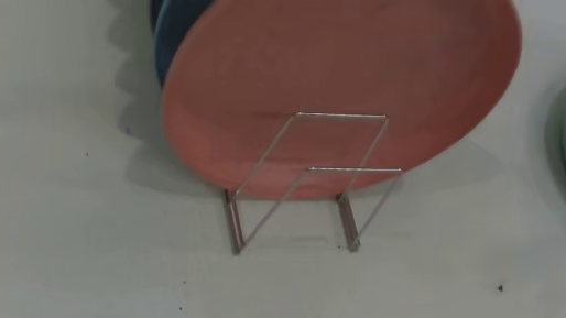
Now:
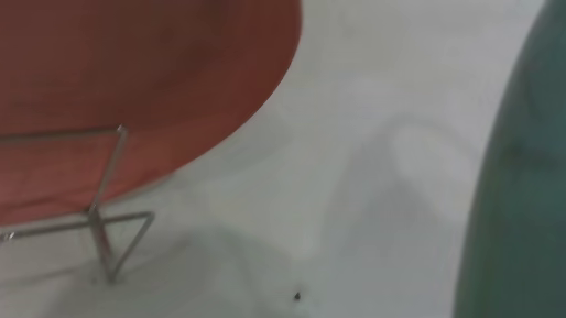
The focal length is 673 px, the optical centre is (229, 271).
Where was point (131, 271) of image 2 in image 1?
[364, 244]
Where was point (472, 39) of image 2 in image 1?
out of view
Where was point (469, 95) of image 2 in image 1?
out of view
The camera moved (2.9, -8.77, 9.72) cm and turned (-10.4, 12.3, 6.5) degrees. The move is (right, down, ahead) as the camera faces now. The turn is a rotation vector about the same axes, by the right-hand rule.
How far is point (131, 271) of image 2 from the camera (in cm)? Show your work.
Same point in image 1: (364, 244)
Lens distortion: small
Corrected for the turn = (364, 244) rotated by (10.4, -12.3, -6.5) degrees = (208, 114)
Disparity in y = 114 - 271 = -157 px
Pixels from centre = 114 - 271 = -157 px
Depth = (focal length · move down - pixels from centre · move ahead) / disparity = (673 · (-8.77) - (-157) · 9.72) / (-157) = (-5902.21 - (-1526.04)) / (-157) = -4376.17 / (-157) = 27.9 cm
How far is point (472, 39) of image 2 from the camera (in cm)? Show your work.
Same point in image 1: out of view, so can't triangulate
Depth by eye ≈ 38.2 cm
